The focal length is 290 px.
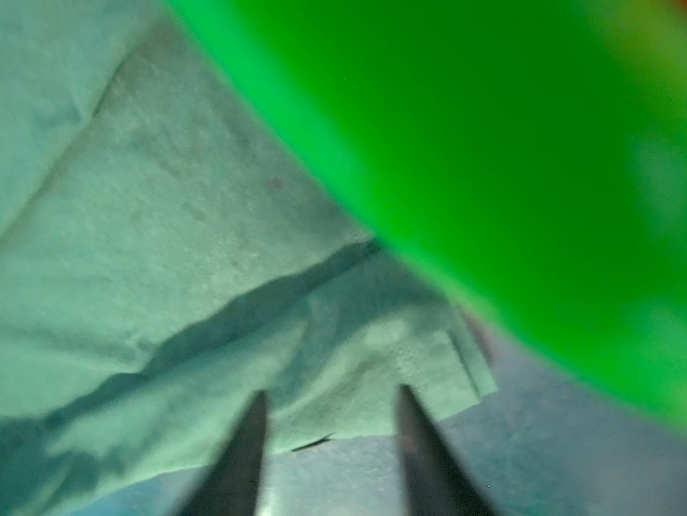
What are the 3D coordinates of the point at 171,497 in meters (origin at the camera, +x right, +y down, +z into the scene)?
(-0.121, 0.156, 0.202)

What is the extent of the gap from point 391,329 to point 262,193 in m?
0.077

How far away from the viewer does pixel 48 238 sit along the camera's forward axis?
5.01 inches

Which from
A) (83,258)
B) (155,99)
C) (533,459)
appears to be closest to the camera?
(155,99)

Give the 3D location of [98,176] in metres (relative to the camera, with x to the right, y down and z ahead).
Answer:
(-0.104, -0.032, 0.113)

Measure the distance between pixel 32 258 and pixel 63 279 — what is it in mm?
17

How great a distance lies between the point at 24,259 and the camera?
134 mm

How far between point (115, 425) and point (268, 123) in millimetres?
190

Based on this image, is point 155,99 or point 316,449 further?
point 316,449

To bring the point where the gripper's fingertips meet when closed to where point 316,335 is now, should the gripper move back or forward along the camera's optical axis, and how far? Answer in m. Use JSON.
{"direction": "forward", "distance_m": 0.035}

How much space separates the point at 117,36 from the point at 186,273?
87mm

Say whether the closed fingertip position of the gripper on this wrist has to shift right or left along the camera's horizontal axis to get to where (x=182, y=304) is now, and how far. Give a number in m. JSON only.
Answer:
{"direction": "left", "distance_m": 0.070}

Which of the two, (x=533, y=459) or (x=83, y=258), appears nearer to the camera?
(x=83, y=258)

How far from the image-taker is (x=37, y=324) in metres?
0.150

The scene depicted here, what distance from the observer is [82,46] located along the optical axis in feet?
0.308

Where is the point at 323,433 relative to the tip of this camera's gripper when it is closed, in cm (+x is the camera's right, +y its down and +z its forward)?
(-0.3, 4.2, 6.2)

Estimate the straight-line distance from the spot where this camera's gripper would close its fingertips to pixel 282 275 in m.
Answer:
0.052

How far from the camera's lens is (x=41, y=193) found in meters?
0.118

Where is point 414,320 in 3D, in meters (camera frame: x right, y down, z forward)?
(0.031, 0.025, 0.129)

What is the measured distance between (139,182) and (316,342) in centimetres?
9.9

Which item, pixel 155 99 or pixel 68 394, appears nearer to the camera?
pixel 155 99

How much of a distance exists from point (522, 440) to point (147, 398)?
198 mm

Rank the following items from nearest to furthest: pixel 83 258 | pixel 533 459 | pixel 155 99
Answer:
pixel 155 99
pixel 83 258
pixel 533 459

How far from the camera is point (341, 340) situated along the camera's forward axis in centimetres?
13.0

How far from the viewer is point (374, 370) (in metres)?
0.141

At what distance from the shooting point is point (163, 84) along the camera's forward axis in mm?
97

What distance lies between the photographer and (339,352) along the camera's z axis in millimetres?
132
